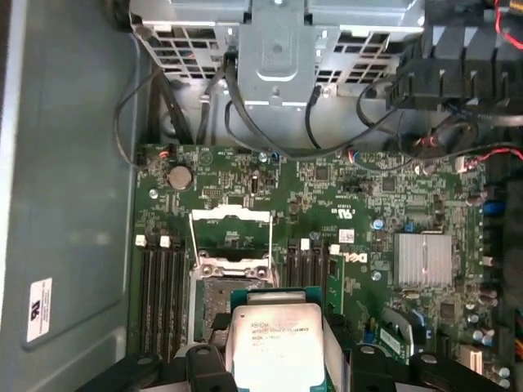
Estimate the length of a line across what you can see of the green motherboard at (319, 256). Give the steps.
True size ≈ 30.0 cm
Opposite edges: (132, 252), (481, 260)
Size in the image = √((481 - 132)² + (260 - 252)²) = 349 px
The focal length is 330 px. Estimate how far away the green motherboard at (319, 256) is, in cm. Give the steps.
Distance from the camera = focal length × true size / size in the image = 330 × 30.0 / 349 = 28.4 cm
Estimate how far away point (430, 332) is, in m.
0.271
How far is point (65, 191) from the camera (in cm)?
19.0
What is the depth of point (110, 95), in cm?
24.0
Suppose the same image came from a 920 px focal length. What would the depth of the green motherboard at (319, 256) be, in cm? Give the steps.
Distance from the camera = focal length × true size / size in the image = 920 × 30.0 / 349 = 79.1 cm
